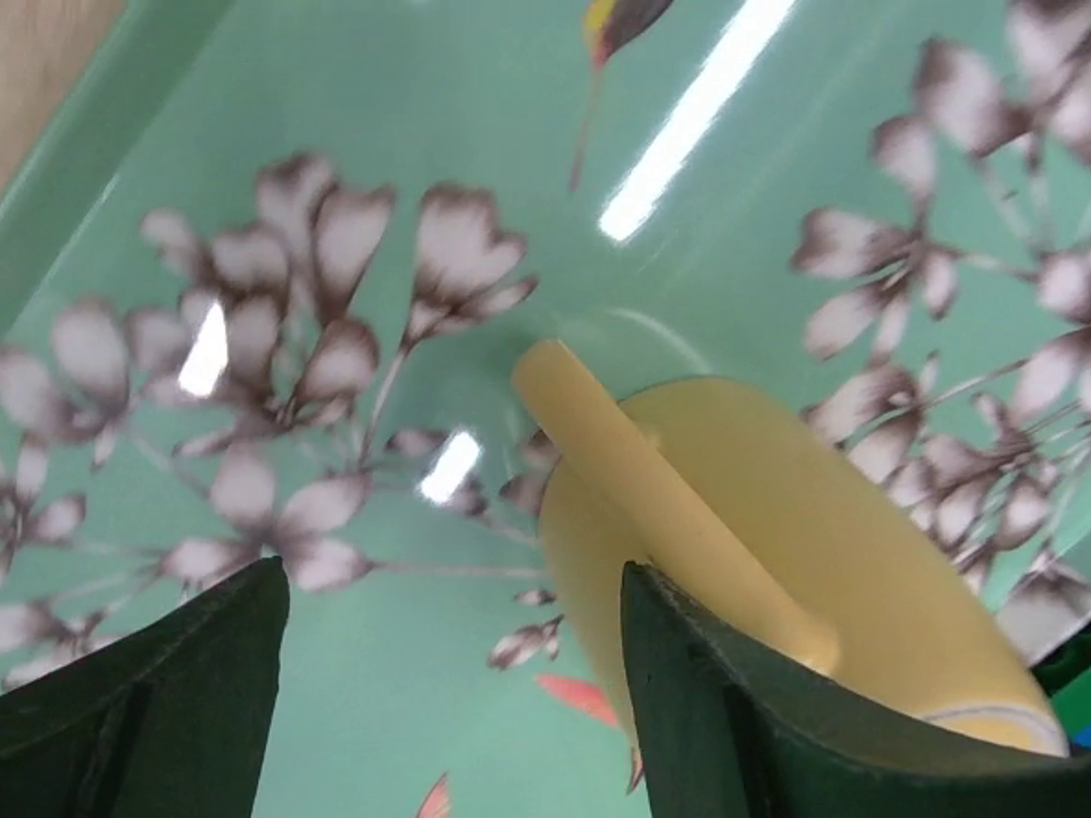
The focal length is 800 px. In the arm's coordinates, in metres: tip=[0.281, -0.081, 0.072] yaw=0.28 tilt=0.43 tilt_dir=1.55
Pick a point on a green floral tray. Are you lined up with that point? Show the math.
Green floral tray: at (894, 211)
Where the gripper would land: (431, 452)
Gap right in the image: about 0.115 m
Gap up in the image: about 0.059 m
Image right, in the arm's axes = (cos(yaw), sin(yaw)) = (cos(0.28), sin(0.28)) = (0.961, 0.276)
Image up, in the arm's axes = (-sin(yaw), cos(yaw)) = (-0.276, 0.961)
Move = gap right * image right + gap up * image up = 0.115 * (0.961, 0.276) + 0.059 * (-0.276, 0.961) = (0.094, 0.088) m
Target = tip + move = (0.281, -0.081) + (0.094, 0.088) = (0.375, 0.007) m
Distance to move = sqrt(0.094^2 + 0.088^2) = 0.129 m
Lined up (within 0.02 m)? 0.129 >= 0.02, so no
